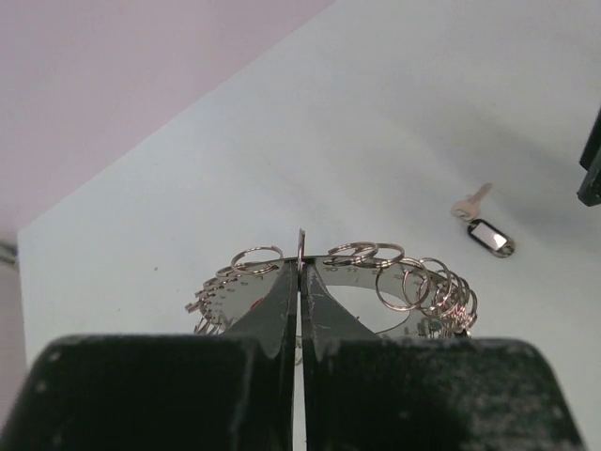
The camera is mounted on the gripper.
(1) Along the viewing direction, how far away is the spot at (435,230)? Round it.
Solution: 40 cm
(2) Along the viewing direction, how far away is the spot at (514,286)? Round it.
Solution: 34 cm
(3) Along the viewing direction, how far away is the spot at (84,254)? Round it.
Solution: 56 cm
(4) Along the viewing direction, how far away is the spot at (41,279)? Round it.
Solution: 57 cm
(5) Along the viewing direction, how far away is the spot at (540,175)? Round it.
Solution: 38 cm
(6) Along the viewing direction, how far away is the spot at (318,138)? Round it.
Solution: 52 cm
